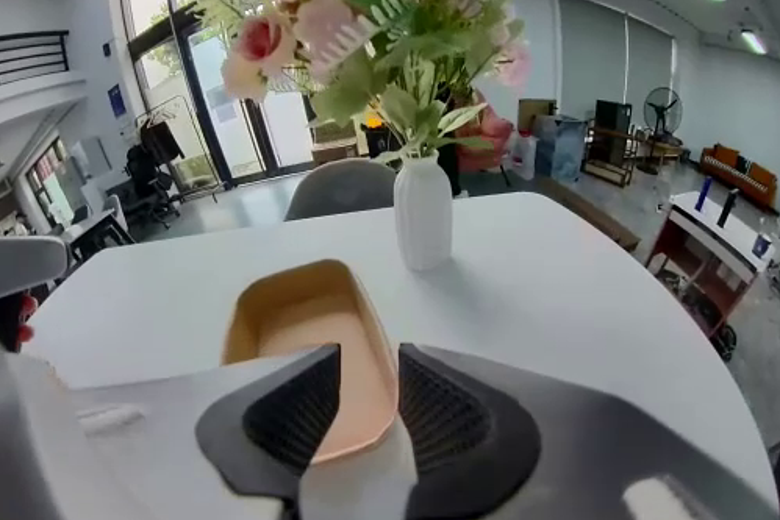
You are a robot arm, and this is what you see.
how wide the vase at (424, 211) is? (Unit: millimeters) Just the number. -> 57
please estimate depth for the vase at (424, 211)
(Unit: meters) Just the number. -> 0.218
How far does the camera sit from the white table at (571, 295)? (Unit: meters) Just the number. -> 0.191
